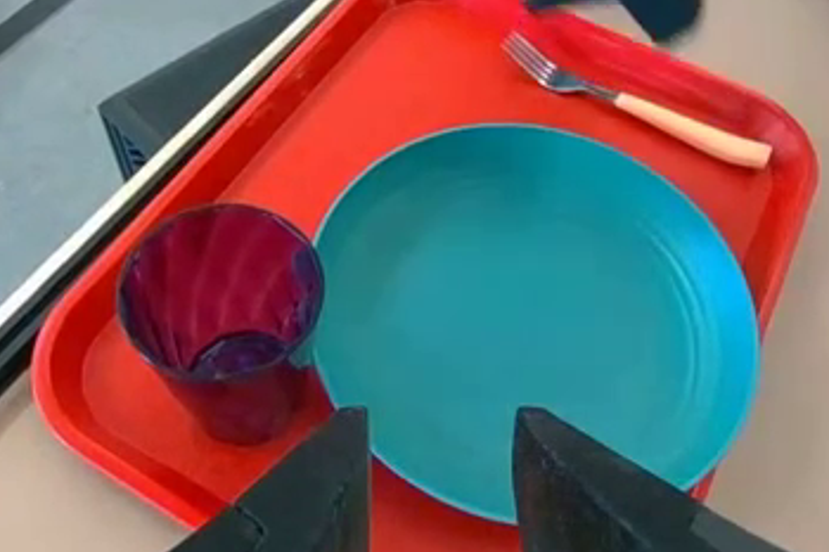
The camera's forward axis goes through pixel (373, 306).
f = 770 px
**Question:** Quick one: the cup relative to the gripper fingertips, in m, axes x right, y down, z forward?
**Answer:** -0.090, -0.035, 0.292

